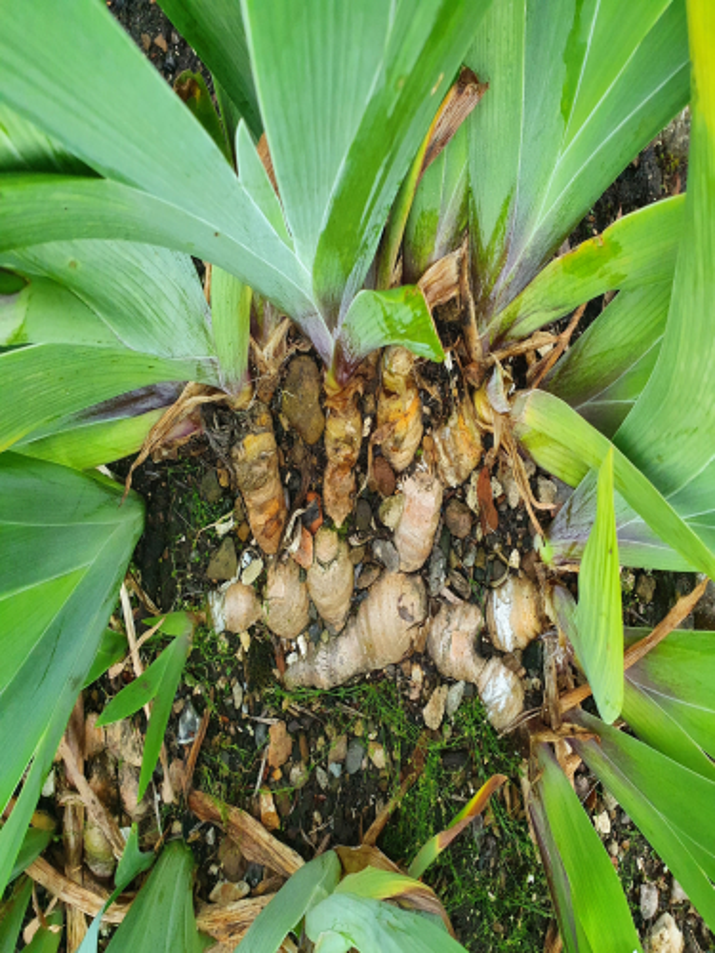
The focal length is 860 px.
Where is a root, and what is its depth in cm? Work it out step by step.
Position in the image: (260, 479)
Edges: (252, 405), (269, 553)
Span in pixels = √((269 - 252)² + (553 - 405)²) = 149 px
Actual span ≈ 8.3 cm
Distance from the camera = focal length × actual span / span in pixels = 860 × 8.3 / 149 = 47.9 cm
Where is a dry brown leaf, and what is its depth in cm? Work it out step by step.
Position in the image: (246, 833)
Edges: (191, 793), (296, 870)
Span in pixels = √((296 - 191)² + (870 - 793)²) = 130 px
Actual span ≈ 7.6 cm
Distance from the camera = focal length × actual span / span in pixels = 860 × 7.6 / 130 = 50.3 cm
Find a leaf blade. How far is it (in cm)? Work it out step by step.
Position in the image: (601, 603)
Edges: (607, 723), (609, 450)
Span in pixels = √((609 - 607)² + (723 - 450)²) = 273 px
Actual span ≈ 11.7 cm
Distance from the camera = focal length × actual span / span in pixels = 860 × 11.7 / 273 = 36.9 cm
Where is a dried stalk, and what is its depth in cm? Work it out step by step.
Position in the image: (206, 917)
Edges: (29, 875), (252, 921)
Span in pixels = √((252 - 29)² + (921 - 875)²) = 228 px
Actual span ≈ 13.2 cm
Distance from the camera = focal length × actual span / span in pixels = 860 × 13.2 / 228 = 49.8 cm
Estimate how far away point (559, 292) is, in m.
0.438
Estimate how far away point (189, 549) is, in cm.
52.7
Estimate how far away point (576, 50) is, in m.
0.381
